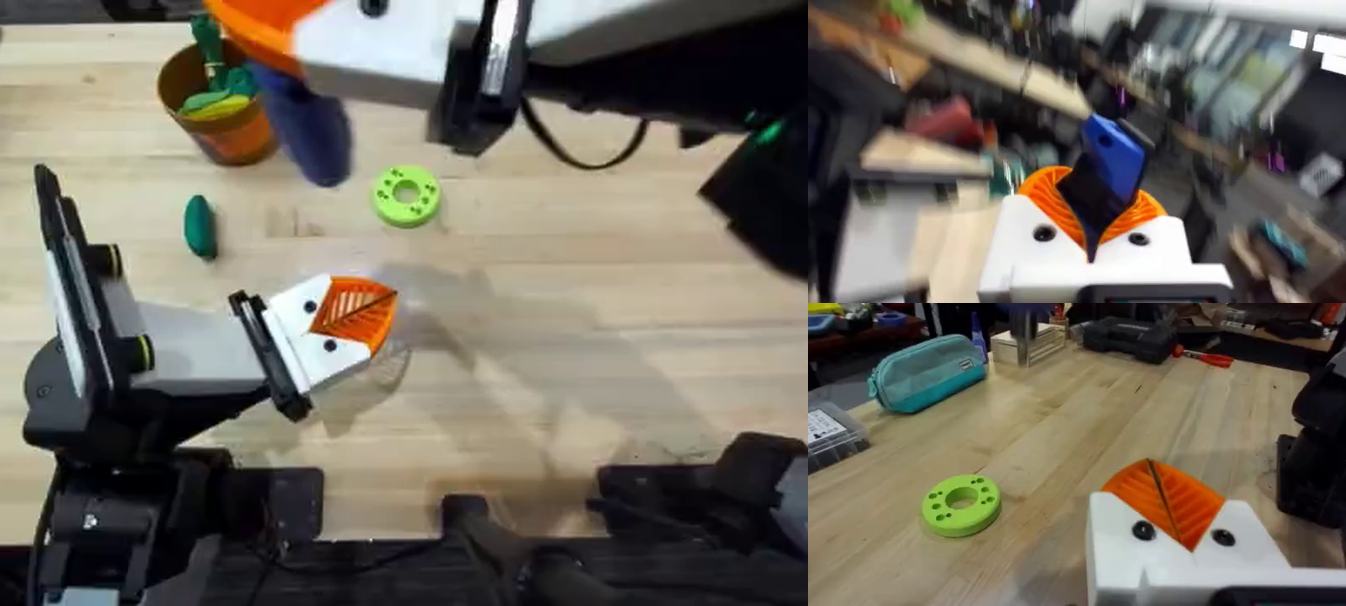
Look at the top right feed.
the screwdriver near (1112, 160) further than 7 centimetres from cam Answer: yep
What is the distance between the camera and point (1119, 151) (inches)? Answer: Point (1119, 151) is at a depth of 6.6 inches.
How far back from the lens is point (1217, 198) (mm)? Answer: The distance between the lens and point (1217, 198) is 4566 millimetres.
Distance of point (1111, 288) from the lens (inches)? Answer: The estimated depth of point (1111, 288) from the camera is 4.6 inches.
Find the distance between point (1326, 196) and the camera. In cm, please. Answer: From where the picture was taken, point (1326, 196) is about 403.5 centimetres away.
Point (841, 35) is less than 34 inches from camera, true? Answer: nope
